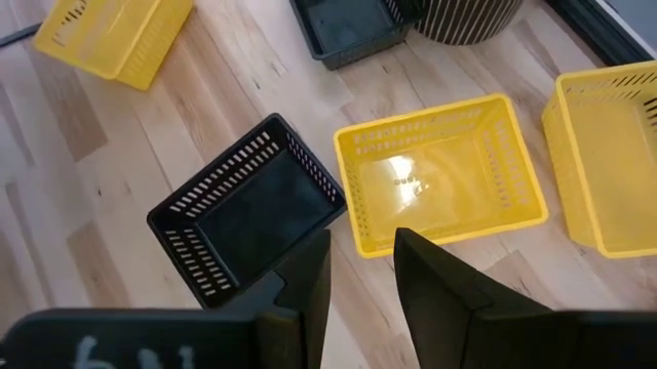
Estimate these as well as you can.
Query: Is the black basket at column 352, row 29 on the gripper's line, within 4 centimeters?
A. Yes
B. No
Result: B. No
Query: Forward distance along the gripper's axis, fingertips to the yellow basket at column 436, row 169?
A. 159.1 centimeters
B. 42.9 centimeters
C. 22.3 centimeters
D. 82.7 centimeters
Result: C. 22.3 centimeters
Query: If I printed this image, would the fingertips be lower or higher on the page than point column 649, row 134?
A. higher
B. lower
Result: B. lower
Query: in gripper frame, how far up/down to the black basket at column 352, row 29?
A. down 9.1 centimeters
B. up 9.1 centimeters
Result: B. up 9.1 centimeters
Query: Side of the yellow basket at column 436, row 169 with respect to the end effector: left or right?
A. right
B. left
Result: A. right
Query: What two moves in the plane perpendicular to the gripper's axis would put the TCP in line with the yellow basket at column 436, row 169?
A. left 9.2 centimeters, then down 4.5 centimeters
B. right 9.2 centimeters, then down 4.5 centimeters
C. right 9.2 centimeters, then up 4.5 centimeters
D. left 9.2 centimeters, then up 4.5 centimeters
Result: B. right 9.2 centimeters, then down 4.5 centimeters
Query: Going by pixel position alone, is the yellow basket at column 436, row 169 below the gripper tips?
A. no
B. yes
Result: A. no
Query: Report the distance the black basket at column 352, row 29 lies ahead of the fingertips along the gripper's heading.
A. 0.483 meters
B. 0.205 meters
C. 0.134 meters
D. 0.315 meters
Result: D. 0.315 meters
